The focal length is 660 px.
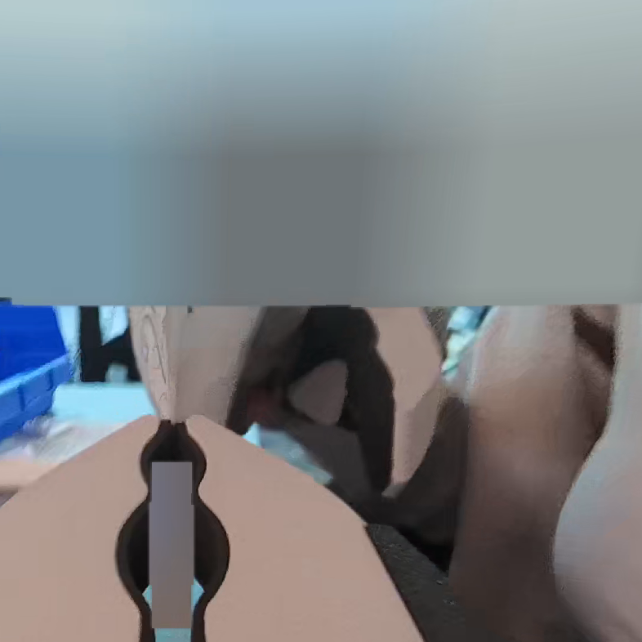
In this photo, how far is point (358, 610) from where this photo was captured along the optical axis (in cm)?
7.8

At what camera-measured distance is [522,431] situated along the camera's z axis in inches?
14.16

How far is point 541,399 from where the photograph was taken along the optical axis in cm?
35.8

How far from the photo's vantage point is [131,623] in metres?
0.071

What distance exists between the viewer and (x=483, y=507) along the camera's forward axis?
0.368 metres
